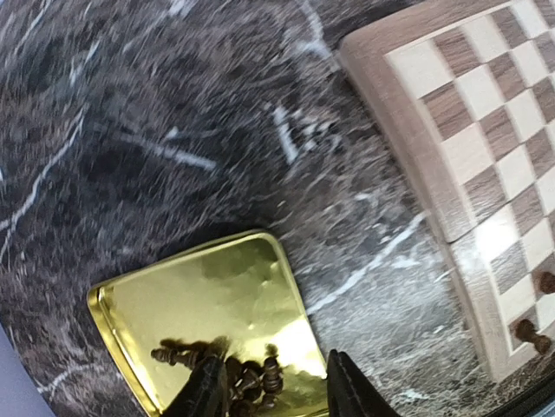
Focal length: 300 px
Query: Work out how far the spot at <50, 76> is from the spot at <412, 129>. In millimeters, please.
Result: 316 millimeters.
Query: How far does the spot at <304, 197> lie from the point of view of this shot (millimeters)?
Result: 198 millimeters.
Query: Which one is farther, camera-wise: the spot at <412, 129> or the spot at <349, 193>?
Result: The spot at <349, 193>.
Query: Is the spot at <28, 304> set back farther from the camera than the spot at <441, 70>? Yes or no?
Result: Yes.
Query: depth from camera for the spot at <50, 76>
In millimeters, please.
Result: 217 millimeters.
Query: depth of the spot at <60, 349>
In millimeters, please.
Result: 244 millimeters.
Query: In the actual world, the spot at <60, 349> is how far from the spot at <304, 197> (millimeters)?
Result: 303 millimeters.
